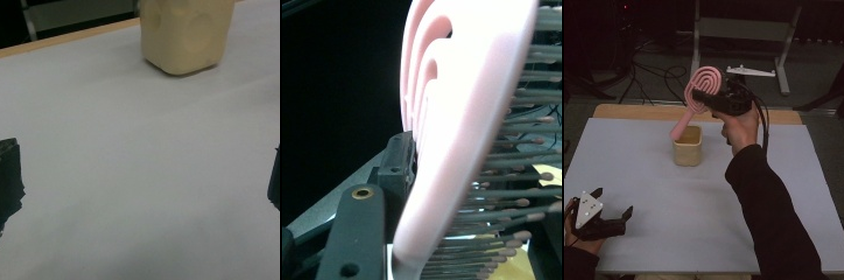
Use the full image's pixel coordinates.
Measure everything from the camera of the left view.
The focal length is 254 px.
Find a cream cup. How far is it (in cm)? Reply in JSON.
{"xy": [186, 32], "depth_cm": 25.6}
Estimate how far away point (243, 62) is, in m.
0.32
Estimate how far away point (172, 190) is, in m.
0.18
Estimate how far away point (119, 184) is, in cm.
18.5
